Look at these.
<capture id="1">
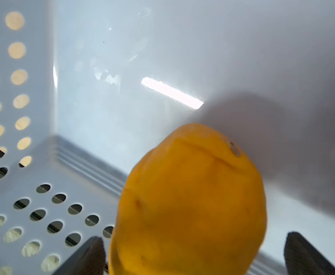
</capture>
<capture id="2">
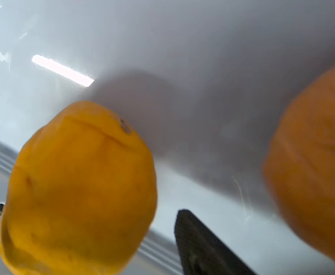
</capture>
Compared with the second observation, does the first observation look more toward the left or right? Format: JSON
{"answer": "left"}
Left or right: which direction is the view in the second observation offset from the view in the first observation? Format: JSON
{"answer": "right"}
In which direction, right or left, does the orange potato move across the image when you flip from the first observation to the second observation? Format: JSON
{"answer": "left"}
